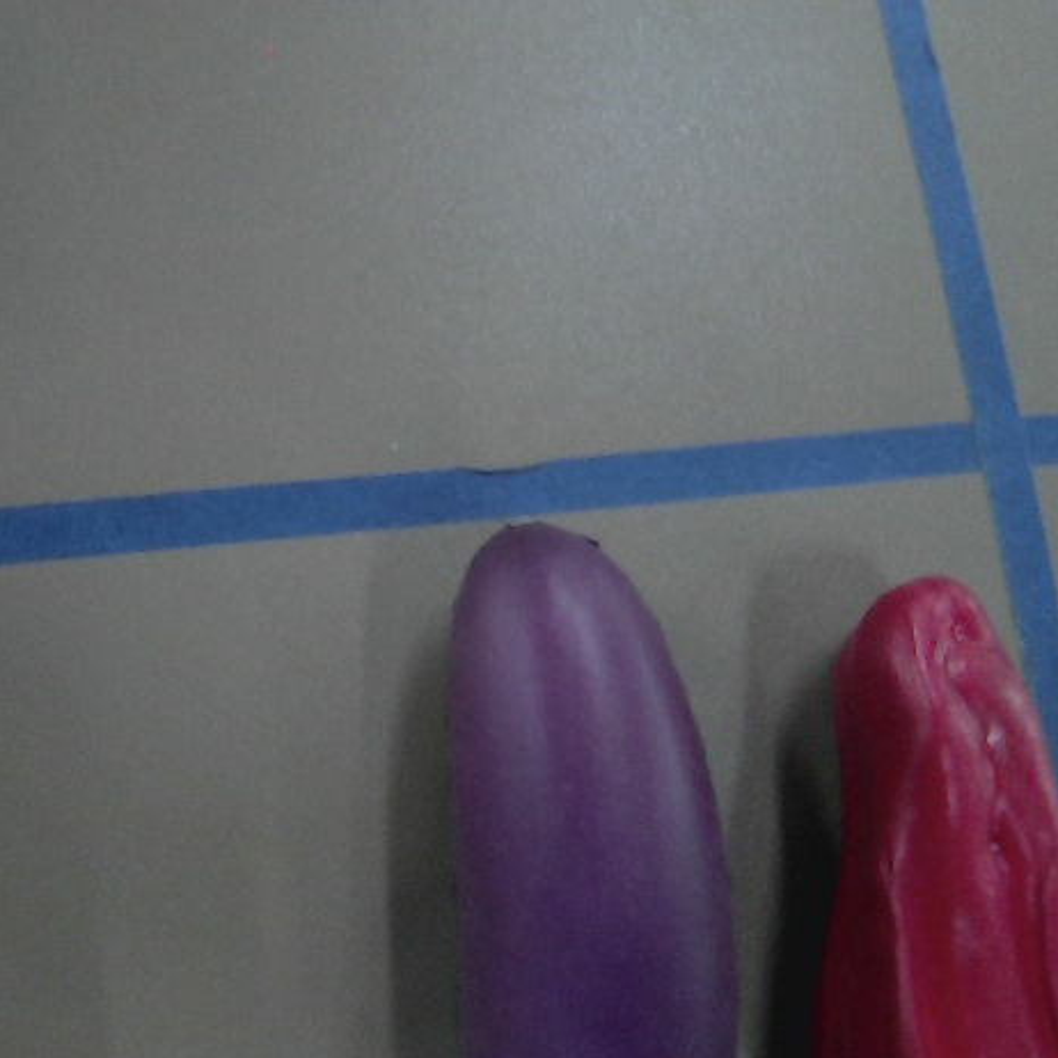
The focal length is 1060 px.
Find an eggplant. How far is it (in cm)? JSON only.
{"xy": [591, 871], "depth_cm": 15.1}
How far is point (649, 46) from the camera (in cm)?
21.1
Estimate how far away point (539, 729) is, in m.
0.157
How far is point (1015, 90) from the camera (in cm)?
21.9
